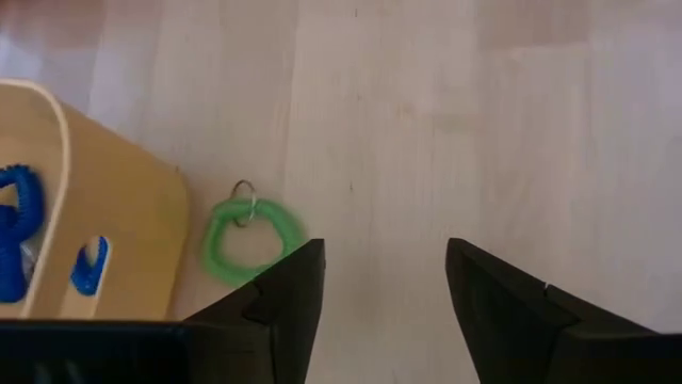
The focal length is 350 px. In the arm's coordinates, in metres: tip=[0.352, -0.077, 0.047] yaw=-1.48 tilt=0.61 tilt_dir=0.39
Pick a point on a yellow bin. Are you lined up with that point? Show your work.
Yellow bin: pixel (114, 191)
Spot straight below the gripper: (391, 262)
Offset right in the picture ≈ -0.104 m
Offset up in the picture ≈ 0.027 m
Picture right, in the arm's axes = (cos(yaw), sin(yaw)) = (cos(-1.48), sin(-1.48)) = (0.091, -0.996)
Picture up, in the arm's axes = (-sin(yaw), cos(yaw)) = (0.996, 0.091)
Move = offset right × picture right + offset up × picture up = -0.104 × (0.091, -0.996) + 0.027 × (0.996, 0.091) = (0.017, 0.106) m
Target = tip + move = (0.352, -0.077) + (0.017, 0.106) = (0.369, 0.029) m
Length of the move = √(0.017² + 0.106²) = 0.107 m
Lined up (within 0.02 m)? 0.107 ≥ 0.02, so no
